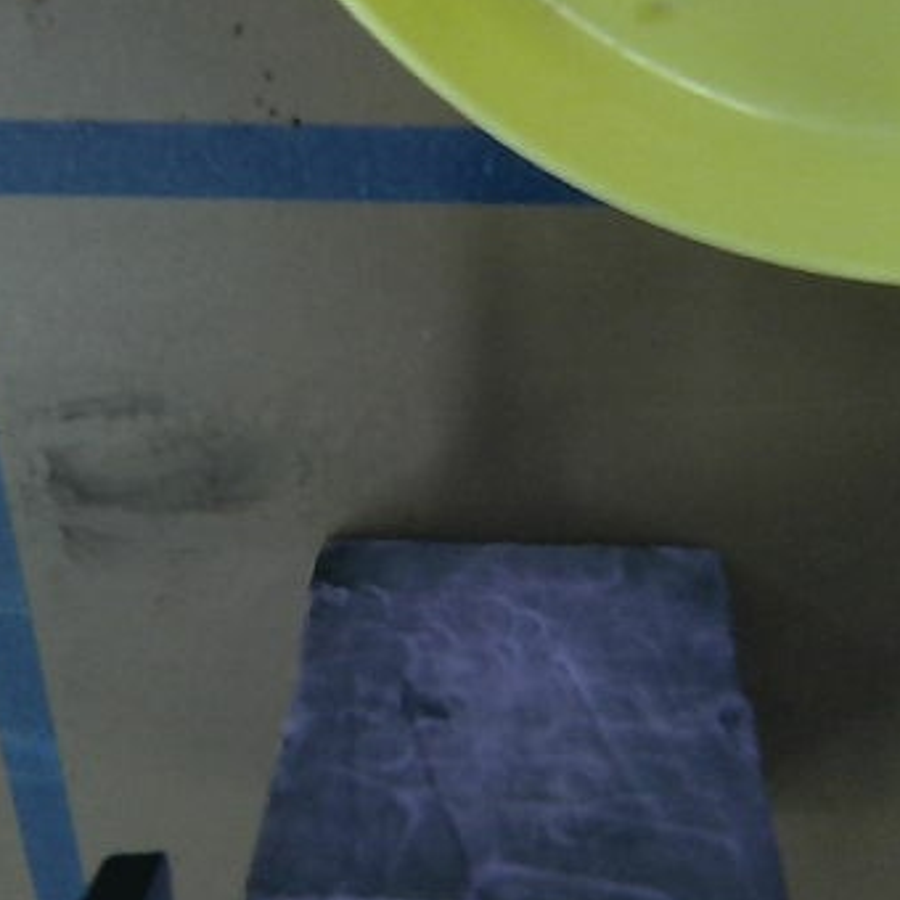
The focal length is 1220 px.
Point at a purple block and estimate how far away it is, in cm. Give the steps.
Pixel: (506, 798)
Endpoints: (268, 795), (766, 795)
Apparent span = 766 - 268 = 498 px
Physical span ≈ 5.8 cm
Distance = focal length × physical span / apparent span = 1220 × 5.8 / 498 = 14.2 cm
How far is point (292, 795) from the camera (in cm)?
14.2
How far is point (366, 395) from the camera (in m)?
0.172
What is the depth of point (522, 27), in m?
0.133
